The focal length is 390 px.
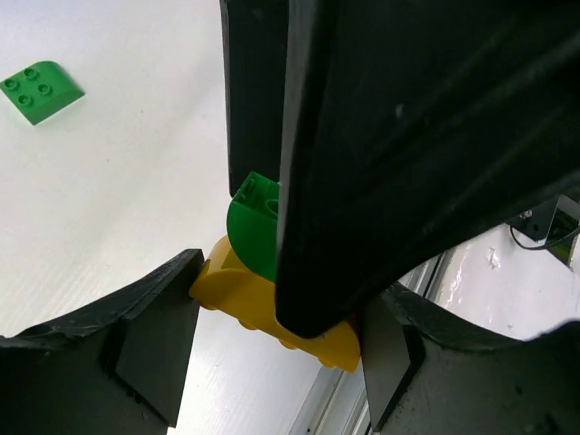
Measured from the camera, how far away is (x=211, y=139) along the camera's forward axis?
0.34 m

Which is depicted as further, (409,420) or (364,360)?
(364,360)

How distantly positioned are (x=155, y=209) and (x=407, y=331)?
0.27m

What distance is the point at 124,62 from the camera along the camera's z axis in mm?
339

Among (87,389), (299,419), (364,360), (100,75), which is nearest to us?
(87,389)

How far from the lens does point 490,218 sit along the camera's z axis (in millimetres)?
59

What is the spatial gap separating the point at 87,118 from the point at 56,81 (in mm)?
34

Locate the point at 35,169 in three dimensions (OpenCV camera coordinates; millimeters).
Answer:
(-198, -37, 304)

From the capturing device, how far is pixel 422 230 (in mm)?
66

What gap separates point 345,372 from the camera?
32.7cm

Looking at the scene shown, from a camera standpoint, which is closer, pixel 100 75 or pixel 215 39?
pixel 100 75

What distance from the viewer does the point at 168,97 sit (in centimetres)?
34.1

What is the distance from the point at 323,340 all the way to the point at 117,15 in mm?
352

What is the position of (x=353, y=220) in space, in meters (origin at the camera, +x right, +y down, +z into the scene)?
(0.011, 0.001, 0.069)

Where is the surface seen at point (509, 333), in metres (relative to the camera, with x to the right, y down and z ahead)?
(0.205, 0.108, 0.361)

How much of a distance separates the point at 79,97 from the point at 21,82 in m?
0.04

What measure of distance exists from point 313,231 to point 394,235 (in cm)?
1.4

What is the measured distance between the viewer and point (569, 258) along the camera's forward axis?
1.314 feet

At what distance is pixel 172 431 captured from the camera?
11.26 inches

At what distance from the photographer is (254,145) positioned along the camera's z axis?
0.14m

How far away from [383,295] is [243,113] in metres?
0.07

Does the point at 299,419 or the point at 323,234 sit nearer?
the point at 323,234

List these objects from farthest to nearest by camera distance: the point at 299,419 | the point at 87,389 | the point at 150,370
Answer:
the point at 299,419 > the point at 150,370 > the point at 87,389
